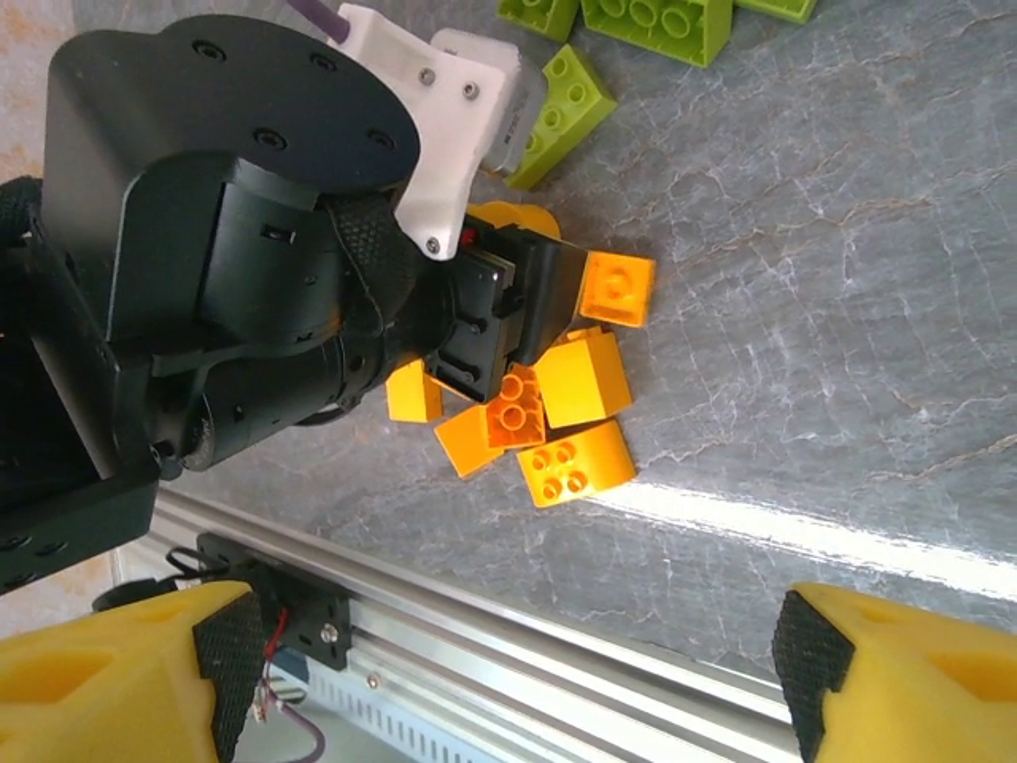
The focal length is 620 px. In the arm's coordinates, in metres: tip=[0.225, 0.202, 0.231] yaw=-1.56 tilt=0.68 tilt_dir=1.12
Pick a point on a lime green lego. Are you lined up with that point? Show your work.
Lime green lego: at (687, 30)
Where the gripper would land if lowered straight down: (812, 388)
Error right in the picture ≈ -0.052 m
Error up in the picture ≈ 0.147 m
Picture right, in the arm's axes = (cos(yaw), sin(yaw)) = (cos(-1.56), sin(-1.56)) = (0.011, -1.000)
Picture up, in the arm's axes = (-sin(yaw), cos(yaw)) = (1.000, 0.011)
Move = error right · picture right + error up · picture up = -0.052 · (0.011, -1.000) + 0.147 · (1.000, 0.011) = (0.146, 0.054) m
Goal = tip + move = (0.225, 0.202) + (0.146, 0.054) = (0.371, 0.256) m
Distance to move = √(0.146² + 0.054²) = 0.156 m
Lined up (within 0.02 m)? 0.156 ≥ 0.02, so no
